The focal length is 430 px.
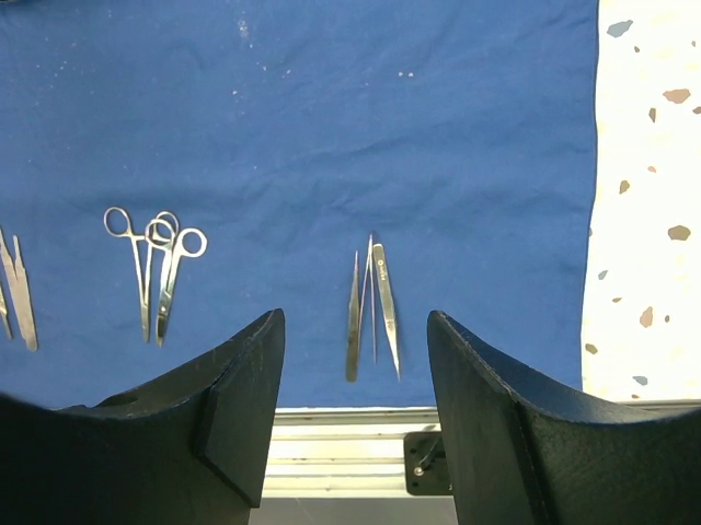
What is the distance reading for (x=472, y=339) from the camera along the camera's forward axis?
114 millimetres

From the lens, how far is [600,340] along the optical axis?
1.323ft

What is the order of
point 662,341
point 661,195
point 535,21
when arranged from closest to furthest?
point 535,21 < point 661,195 < point 662,341

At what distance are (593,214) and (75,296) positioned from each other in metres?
0.503

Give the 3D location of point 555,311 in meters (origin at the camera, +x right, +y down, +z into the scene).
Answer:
(0.180, 0.038, 0.393)

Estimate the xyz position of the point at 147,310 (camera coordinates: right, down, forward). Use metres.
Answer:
(-0.212, 0.041, 0.429)

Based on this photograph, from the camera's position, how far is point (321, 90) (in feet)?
1.194

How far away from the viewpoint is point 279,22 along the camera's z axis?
35.5cm

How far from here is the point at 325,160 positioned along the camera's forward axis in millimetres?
375

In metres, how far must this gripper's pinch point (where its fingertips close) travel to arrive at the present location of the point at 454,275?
0.259

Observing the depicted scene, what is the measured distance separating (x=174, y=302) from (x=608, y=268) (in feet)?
1.349

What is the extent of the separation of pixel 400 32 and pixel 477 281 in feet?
0.727

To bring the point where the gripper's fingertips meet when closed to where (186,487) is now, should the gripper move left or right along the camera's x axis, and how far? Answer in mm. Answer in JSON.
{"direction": "left", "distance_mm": 25}

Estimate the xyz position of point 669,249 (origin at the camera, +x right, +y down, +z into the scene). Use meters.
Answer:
(0.275, -0.017, 0.377)

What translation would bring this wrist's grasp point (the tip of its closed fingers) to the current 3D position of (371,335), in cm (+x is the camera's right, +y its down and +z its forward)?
(1.3, 4.6, 26.6)

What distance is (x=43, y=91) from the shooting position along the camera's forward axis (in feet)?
1.267

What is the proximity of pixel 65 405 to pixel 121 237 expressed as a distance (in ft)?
0.695

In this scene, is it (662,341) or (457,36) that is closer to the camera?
(457,36)

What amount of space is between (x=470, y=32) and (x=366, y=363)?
0.305 metres

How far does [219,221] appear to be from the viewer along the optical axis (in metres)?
0.399

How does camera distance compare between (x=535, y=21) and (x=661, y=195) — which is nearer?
(x=535, y=21)

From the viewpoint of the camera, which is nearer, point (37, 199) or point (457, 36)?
point (457, 36)

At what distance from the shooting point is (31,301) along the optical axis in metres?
0.440

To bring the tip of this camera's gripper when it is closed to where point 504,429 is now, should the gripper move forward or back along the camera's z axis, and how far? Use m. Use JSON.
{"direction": "back", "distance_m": 0.077}

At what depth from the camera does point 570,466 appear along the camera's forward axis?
0.053 m

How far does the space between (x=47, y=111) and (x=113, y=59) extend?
81 mm

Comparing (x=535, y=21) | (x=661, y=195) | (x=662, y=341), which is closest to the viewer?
(x=535, y=21)
